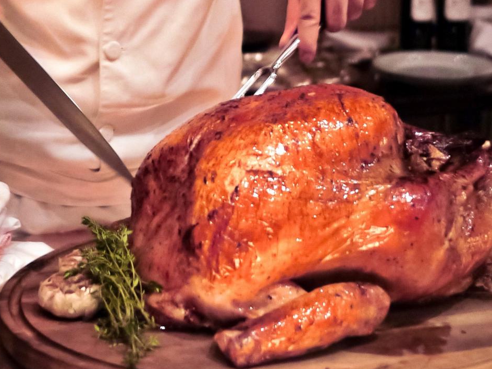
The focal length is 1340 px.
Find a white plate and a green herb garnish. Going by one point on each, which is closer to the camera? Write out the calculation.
White plate: at (435, 67), depth ≈ 270.7 cm
Green herb garnish: at (119, 291), depth ≈ 122.0 cm
Comparison: 122.0 < 270.7
Closer: green herb garnish
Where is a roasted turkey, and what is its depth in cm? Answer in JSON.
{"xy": [310, 219], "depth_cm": 121.7}
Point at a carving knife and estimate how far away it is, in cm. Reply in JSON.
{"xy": [34, 76], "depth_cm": 133.8}
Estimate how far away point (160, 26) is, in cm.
166.3
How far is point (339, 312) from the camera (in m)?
1.174
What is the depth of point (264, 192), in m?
1.210
